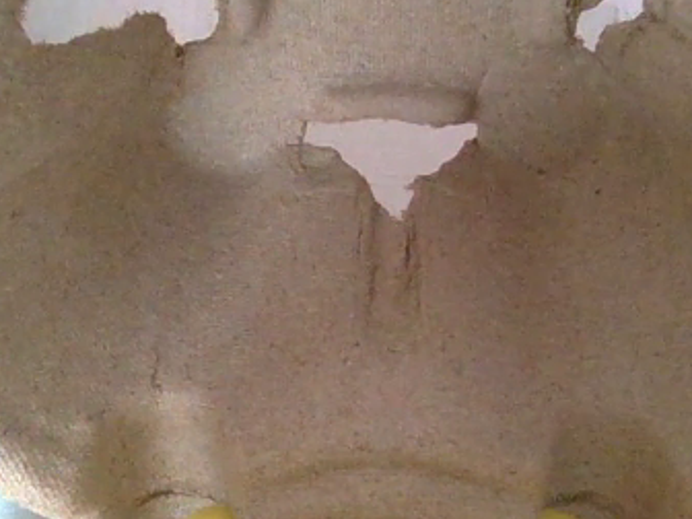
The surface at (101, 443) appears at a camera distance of 9.7 centimetres.
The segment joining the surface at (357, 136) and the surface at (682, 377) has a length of 5.9 centimetres.
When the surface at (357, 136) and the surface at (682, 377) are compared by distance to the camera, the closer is the surface at (682, 377).
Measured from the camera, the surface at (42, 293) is 9.6 centimetres away.
